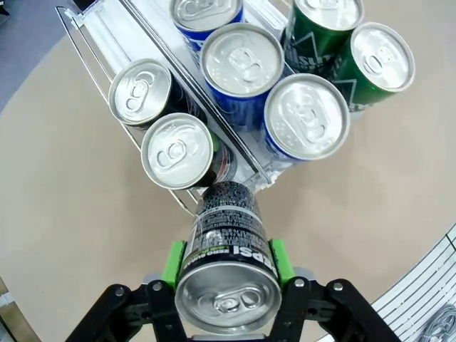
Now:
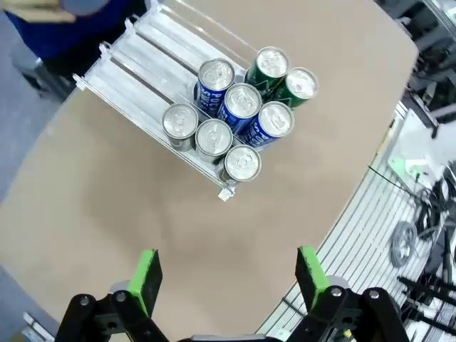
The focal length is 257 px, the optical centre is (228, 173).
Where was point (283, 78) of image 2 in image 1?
[348, 38]
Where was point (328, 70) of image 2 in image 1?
[427, 70]
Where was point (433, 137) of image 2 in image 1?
out of view
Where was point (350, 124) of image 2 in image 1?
[441, 162]
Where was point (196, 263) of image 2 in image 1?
hidden
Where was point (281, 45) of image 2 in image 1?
[365, 12]
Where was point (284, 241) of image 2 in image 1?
hidden
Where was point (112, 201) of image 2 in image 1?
[69, 177]
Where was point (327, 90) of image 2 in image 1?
[421, 98]
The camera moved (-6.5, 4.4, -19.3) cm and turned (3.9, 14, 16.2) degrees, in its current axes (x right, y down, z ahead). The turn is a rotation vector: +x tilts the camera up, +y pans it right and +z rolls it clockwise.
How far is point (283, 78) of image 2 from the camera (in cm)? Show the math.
Match in image 1: (348, 38)
Lens distortion: too large to triangulate
Estimated depth ≈ 36.2 cm
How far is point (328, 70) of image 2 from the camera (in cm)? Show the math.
Match in image 1: (427, 70)
Lens distortion: too large to triangulate
Estimated depth ≈ 52.5 cm
